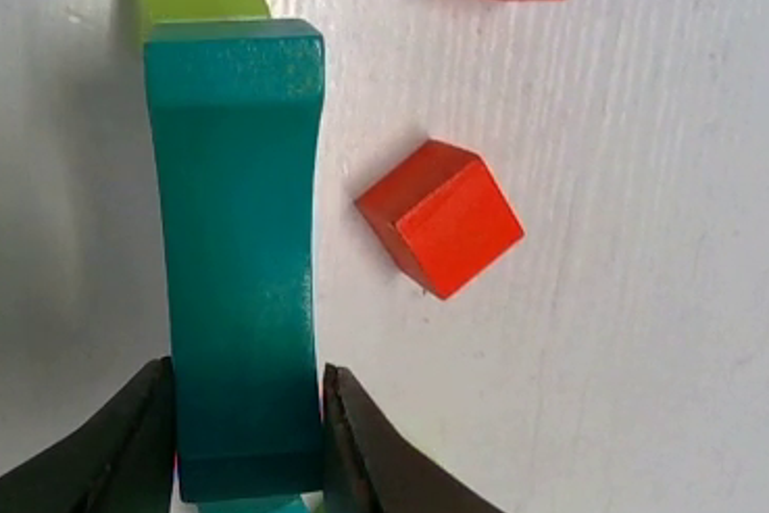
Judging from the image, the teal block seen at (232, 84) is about 76 millimetres long.
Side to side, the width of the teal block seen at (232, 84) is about 23 millimetres.
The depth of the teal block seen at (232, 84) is 117 millimetres.
